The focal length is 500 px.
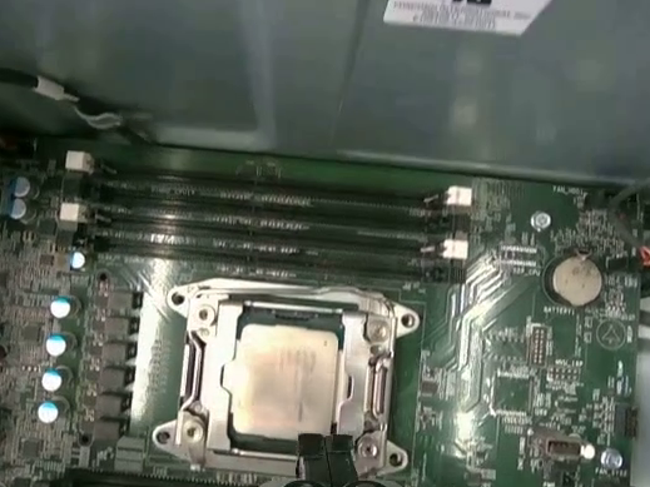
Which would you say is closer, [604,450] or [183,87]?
[183,87]

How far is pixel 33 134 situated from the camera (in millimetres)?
202

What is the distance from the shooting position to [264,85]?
14.9 centimetres

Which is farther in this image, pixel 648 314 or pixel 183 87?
pixel 648 314

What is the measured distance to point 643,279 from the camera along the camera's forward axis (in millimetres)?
222

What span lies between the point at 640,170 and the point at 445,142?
0.08m

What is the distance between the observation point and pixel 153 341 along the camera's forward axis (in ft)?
0.64

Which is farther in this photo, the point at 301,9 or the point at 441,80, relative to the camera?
the point at 441,80

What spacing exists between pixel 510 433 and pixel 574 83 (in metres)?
0.14

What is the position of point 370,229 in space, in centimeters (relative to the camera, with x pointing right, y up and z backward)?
(1.8, 0.5, -20.5)

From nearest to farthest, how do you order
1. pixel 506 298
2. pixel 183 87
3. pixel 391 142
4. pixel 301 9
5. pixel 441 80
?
pixel 301 9, pixel 441 80, pixel 183 87, pixel 391 142, pixel 506 298

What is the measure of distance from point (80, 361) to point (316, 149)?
0.13 meters

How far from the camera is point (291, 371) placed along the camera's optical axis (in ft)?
0.63

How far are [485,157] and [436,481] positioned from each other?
130 mm

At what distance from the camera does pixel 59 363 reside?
0.19 m

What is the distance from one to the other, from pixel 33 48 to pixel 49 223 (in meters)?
0.08

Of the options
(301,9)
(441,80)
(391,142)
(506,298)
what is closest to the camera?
(301,9)

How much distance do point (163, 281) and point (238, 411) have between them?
0.06 m

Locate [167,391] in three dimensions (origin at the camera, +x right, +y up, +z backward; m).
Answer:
(-0.064, -0.060, -0.194)

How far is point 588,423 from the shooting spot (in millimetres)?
205

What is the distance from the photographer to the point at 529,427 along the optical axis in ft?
0.67

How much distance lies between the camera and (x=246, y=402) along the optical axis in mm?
189

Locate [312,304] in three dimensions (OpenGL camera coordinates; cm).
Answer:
(-0.5, -2.5, -19.9)
